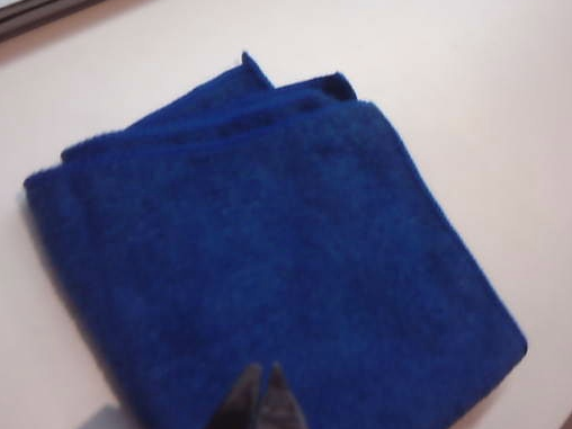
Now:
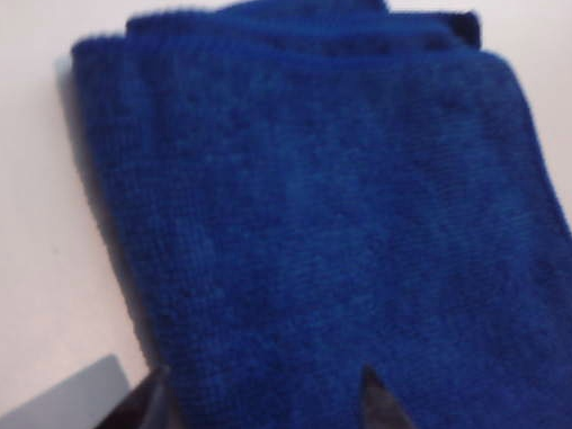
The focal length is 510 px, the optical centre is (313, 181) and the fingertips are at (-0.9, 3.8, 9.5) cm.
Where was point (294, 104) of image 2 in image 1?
[198, 181]
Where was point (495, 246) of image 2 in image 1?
[385, 250]
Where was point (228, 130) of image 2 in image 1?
[142, 214]
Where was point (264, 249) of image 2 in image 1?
[185, 296]
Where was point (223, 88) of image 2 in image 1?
[134, 185]
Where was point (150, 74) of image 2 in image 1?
[78, 189]
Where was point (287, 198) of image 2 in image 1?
[201, 254]
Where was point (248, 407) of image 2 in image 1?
[190, 412]
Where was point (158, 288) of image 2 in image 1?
[108, 342]
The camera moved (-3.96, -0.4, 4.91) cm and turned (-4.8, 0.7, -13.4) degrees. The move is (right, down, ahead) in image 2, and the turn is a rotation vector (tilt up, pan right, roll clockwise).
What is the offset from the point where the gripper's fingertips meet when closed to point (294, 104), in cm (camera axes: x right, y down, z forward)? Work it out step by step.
Same point in image 1: (198, 181)
Lens distortion: small
Corrected for the turn = (198, 181) rotated by (4.8, -0.7, 13.4) degrees = (199, 111)
Shift in x = 199 - 294 = -95 px
Pixels from centre = 199 - 313 = -114 px
Depth = (focal length * move right - pixels from centre * move ahead) / shift = (510 * (-3.96) - (-114) * 4.91) / (-95) = (-2019.6 - (-559.74)) / (-95) = -1459.86 / (-95) = 15.4 cm
Right of the camera = (x - centre x) * depth / focal length = (294 - 313) * 15.4 / 510 = -0.6 cm
Down from the camera = (y - centre y) * depth / focal length = (104 - 181) * 15.4 / 510 = -2.3 cm
From the fingertips = (right, down, depth) - fingertips = (-0.6, -2.3, 15.4) - (-0.9, 3.8, 9.5) = (0.3, -6.1, 5.9) cm
Between the fingers? no
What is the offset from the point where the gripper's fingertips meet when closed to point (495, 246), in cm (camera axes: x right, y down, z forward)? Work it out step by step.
Same point in image 1: (385, 250)
Lens distortion: small
Corrected for the turn = (385, 250) rotated by (4.8, -0.7, 13.4) degrees = (365, 221)
Shift in x = 365 - 495 = -130 px
Pixels from centre = 365 - 313 = 52 px
Depth = (focal length * move right - pixels from centre * move ahead) / shift = (510 * (-3.96) - 52 * 4.91) / (-130) = (-2019.6 - 255.32) / (-130) = -2274.92 / (-130) = 17.5 cm
Right of the camera = (x - centre x) * depth / focal length = (495 - 313) * 17.5 / 510 = 6.2 cm
Down from the camera = (y - centre y) * depth / focal length = (246 - 181) * 17.5 / 510 = 2.2 cm
From the fingertips = (right, down, depth) - fingertips = (6.2, 2.2, 17.5) - (-0.9, 3.8, 9.5) = (7.1, -1.6, 8.0) cm
Between the fingers? no
